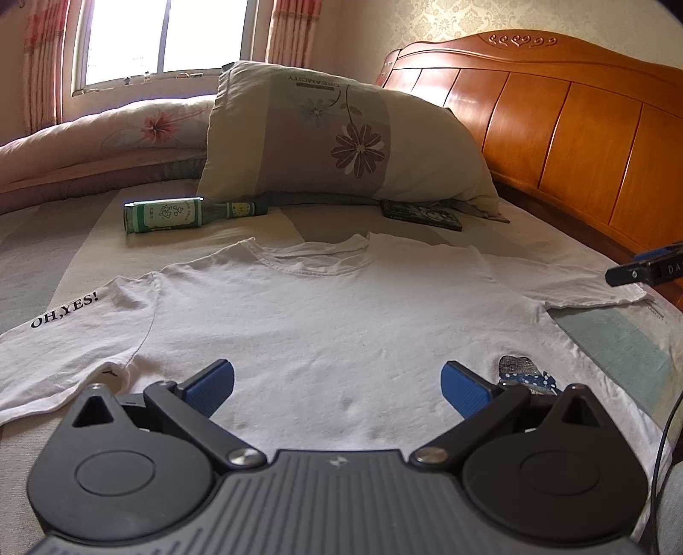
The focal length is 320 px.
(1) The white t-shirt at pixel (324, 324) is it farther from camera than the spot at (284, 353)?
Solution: Yes.
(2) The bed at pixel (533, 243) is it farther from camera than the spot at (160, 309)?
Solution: Yes.
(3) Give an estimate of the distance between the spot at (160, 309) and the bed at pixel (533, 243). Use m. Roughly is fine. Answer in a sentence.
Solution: From the spot at (160, 309) to the bed at pixel (533, 243) it is 0.68 metres.
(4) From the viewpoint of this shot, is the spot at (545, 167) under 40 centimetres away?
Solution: No.
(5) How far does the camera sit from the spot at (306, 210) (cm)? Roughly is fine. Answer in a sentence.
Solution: The range from the camera to the spot at (306, 210) is 56 centimetres.
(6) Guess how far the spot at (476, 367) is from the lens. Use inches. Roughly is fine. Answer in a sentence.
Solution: Relative to the camera, the spot at (476, 367) sits at a depth of 10 inches.
